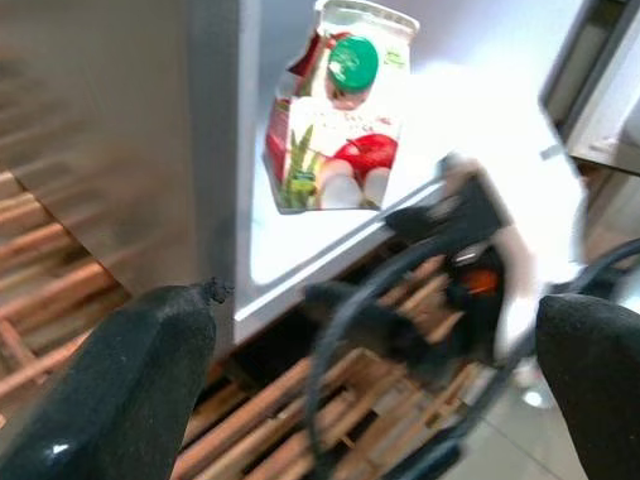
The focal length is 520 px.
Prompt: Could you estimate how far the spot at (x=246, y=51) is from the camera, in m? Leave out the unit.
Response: 0.171

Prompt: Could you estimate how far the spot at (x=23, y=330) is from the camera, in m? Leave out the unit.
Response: 0.270

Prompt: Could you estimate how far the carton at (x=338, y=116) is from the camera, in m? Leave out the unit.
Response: 0.292

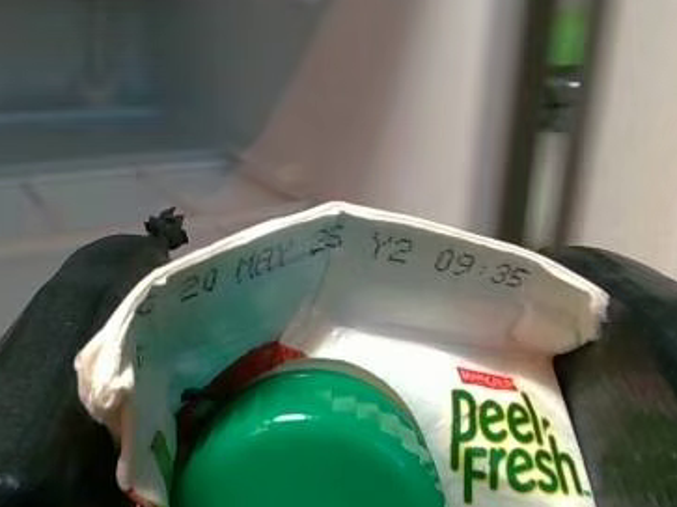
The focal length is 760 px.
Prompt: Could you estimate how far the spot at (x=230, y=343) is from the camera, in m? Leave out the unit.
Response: 0.079

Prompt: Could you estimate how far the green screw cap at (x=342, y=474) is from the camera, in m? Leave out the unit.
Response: 0.067

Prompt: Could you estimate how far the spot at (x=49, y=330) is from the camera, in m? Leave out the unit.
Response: 0.067

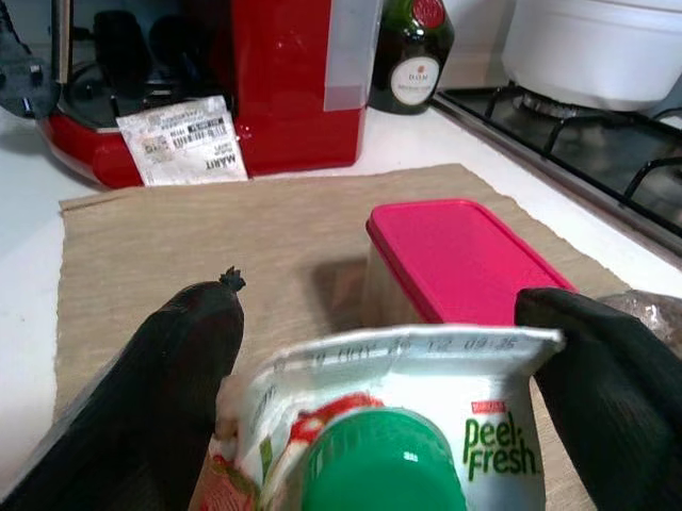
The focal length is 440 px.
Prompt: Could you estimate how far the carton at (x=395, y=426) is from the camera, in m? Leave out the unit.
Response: 0.068

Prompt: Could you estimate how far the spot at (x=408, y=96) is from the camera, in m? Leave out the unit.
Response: 0.476

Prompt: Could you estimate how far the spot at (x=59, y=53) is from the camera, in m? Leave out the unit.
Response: 0.251

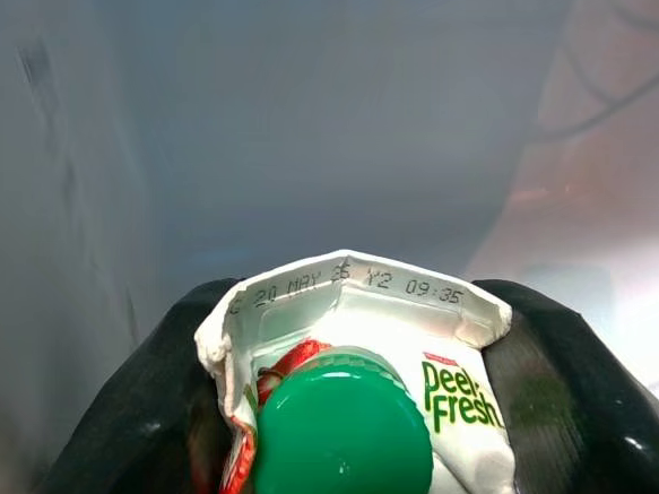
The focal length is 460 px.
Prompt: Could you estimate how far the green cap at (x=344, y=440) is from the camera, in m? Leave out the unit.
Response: 0.064

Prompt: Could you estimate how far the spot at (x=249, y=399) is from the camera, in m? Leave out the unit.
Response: 0.068

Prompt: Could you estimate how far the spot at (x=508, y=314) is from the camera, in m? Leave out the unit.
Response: 0.078

